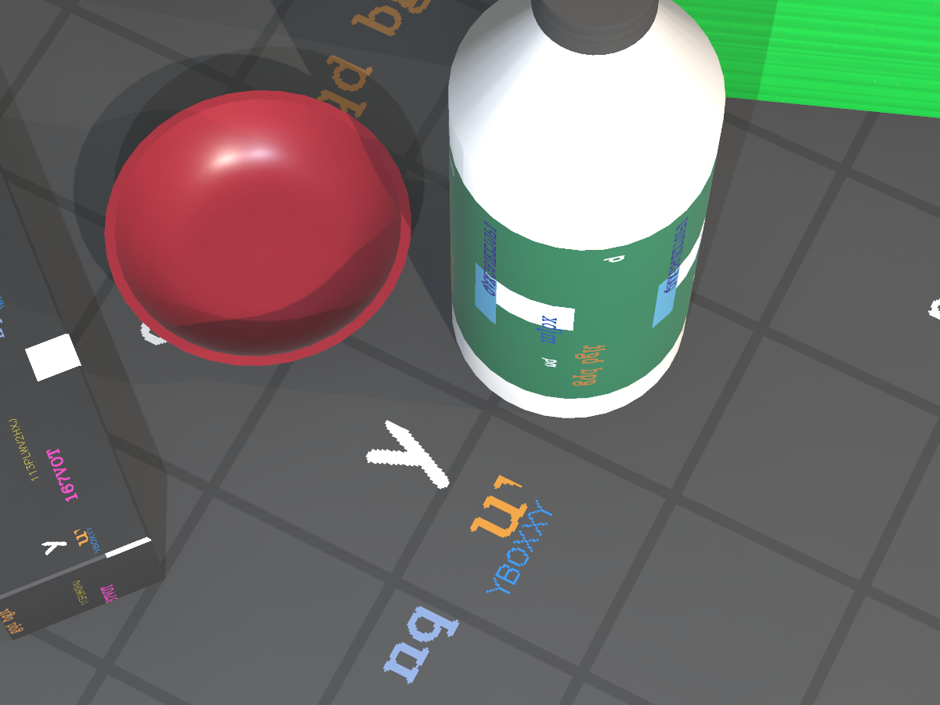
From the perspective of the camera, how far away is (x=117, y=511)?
2.326ft

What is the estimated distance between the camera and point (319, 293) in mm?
770

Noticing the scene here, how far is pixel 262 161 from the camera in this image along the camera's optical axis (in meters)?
0.79

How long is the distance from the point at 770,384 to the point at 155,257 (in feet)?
0.61

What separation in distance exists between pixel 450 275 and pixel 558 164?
152mm

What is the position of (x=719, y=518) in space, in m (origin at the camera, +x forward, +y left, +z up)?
(0.747, -0.072, -0.048)

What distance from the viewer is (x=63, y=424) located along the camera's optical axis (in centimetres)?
71.9

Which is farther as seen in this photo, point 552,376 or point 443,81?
point 443,81

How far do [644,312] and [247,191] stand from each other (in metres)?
0.15

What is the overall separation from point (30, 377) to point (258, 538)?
0.08 meters

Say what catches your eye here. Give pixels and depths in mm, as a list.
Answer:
- bowl [258, 228]: 779 mm

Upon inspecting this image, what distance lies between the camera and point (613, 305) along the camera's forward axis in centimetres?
68.9

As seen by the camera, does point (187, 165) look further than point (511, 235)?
Yes

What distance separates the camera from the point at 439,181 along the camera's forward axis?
790 millimetres

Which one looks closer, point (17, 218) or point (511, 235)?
point (511, 235)

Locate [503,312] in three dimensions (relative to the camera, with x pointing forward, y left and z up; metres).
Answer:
(0.706, -0.009, 0.011)

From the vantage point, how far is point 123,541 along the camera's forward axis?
0.71m

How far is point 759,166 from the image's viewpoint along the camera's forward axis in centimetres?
79.2
